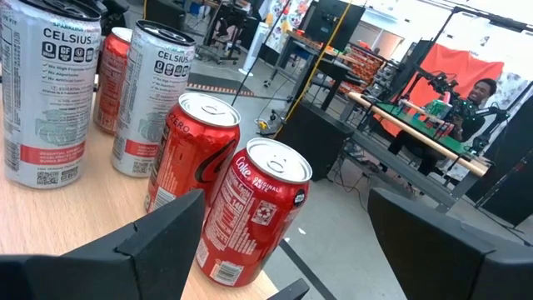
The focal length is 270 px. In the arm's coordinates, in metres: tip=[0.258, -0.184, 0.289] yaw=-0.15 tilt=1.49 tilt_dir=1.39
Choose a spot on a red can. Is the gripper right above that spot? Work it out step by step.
Red can: at (261, 194)
Going straight down, the gripper lands: below the picture
Offset right in the picture: about 0.005 m
Offset up in the picture: about 0.061 m
Picture right, in the arm's axes = (cos(yaw), sin(yaw)) = (cos(-0.15), sin(-0.15)) = (0.989, -0.149)
Picture up, in the arm's axes = (-sin(yaw), cos(yaw)) = (0.149, 0.989)
Move = offset right * picture right + offset up * picture up = 0.005 * (0.989, -0.149) + 0.061 * (0.149, 0.989) = (0.014, 0.060) m
Goal = tip + move = (0.258, -0.184) + (0.014, 0.060) = (0.272, -0.124) m
Distance to move = sqrt(0.014^2 + 0.060^2) = 0.062 m
Lined up (within 0.02 m)? 0.062 >= 0.02, so no
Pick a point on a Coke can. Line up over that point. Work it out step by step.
Coke can: at (117, 41)
Going straight down, the gripper lands: below the picture
Offset right in the picture: about -0.183 m
Offset up in the picture: about 0.241 m
Picture right, in the arm's axes = (cos(yaw), sin(yaw)) = (cos(-0.15), sin(-0.15)) = (0.989, -0.149)
Picture up, in the arm's axes = (-sin(yaw), cos(yaw)) = (0.149, 0.989)
Move = offset right * picture right + offset up * picture up = -0.183 * (0.989, -0.149) + 0.241 * (0.149, 0.989) = (-0.145, 0.266) m
Goal = tip + move = (0.258, -0.184) + (-0.145, 0.266) = (0.113, 0.082) m
Distance to move = sqrt((-0.145)^2 + 0.266^2) = 0.303 m
Lined up already (within 0.02 m)? 0.303 >= 0.02, so no
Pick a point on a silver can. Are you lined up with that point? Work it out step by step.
Silver can: at (51, 28)
Going straight down, the gripper lands: below the picture
Offset right in the picture: about -0.157 m
Offset up in the picture: about 0.093 m
Picture right, in the arm's axes = (cos(yaw), sin(yaw)) = (cos(-0.15), sin(-0.15)) = (0.989, -0.149)
Picture up, in the arm's axes = (-sin(yaw), cos(yaw)) = (0.149, 0.989)
Move = offset right * picture right + offset up * picture up = -0.157 * (0.989, -0.149) + 0.093 * (0.149, 0.989) = (-0.141, 0.115) m
Goal = tip + move = (0.258, -0.184) + (-0.141, 0.115) = (0.117, -0.069) m
Distance to move = sqrt((-0.141)^2 + 0.115^2) = 0.182 m
Lined up (within 0.02 m)? 0.182 >= 0.02, so no
